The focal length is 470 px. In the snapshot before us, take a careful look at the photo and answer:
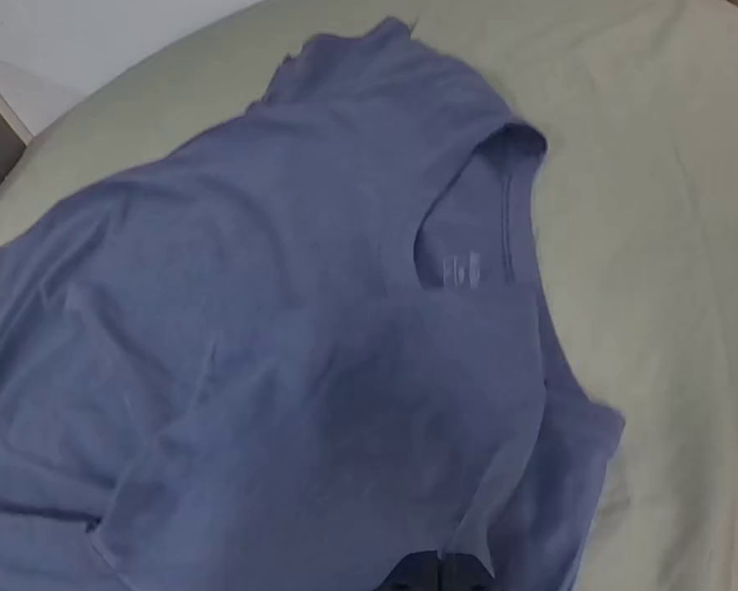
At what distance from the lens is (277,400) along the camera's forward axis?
230 millimetres

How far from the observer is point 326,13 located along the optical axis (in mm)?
641

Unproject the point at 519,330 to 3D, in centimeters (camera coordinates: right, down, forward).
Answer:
(6.7, 1.5, 20.4)

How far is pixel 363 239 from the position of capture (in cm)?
27.8

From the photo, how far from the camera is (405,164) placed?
311 mm

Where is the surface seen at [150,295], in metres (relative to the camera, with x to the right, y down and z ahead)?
(-0.159, -0.004, 0.324)

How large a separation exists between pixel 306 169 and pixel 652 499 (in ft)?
1.014

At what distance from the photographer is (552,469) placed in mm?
162

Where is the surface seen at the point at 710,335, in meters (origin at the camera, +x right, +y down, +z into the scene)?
(0.149, 0.014, 0.171)

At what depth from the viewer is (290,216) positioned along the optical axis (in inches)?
12.57

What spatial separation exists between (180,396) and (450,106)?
27.0 centimetres

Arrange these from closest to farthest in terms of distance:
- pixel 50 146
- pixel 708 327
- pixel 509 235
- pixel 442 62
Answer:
pixel 708 327 < pixel 509 235 < pixel 442 62 < pixel 50 146

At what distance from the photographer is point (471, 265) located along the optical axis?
239mm

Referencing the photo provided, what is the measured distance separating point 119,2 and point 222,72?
61.8 cm

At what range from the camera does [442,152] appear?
0.304 metres

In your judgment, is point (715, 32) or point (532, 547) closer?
point (532, 547)

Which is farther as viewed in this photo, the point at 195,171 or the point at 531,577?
the point at 195,171

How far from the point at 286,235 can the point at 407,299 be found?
109 mm

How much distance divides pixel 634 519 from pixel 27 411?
1.310 ft

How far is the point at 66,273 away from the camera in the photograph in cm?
40.5

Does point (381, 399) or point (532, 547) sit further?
point (381, 399)

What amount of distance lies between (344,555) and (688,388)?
0.159 meters

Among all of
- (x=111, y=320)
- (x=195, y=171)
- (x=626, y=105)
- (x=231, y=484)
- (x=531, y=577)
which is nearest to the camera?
(x=531, y=577)
